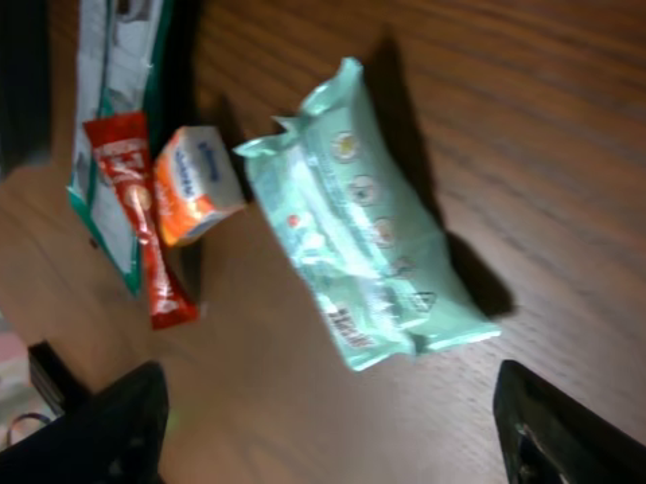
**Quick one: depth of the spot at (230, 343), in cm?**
The camera is 31.1 centimeters from the spot at (230, 343).

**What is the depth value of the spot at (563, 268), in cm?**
Maybe 16.5 centimeters.

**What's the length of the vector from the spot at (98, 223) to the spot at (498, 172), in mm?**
292 millimeters or so.

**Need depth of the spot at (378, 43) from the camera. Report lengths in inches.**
Somewhere near 7.5 inches.

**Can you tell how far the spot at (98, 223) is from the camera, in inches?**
It's about 13.2 inches away.

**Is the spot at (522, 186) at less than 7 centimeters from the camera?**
Nope.

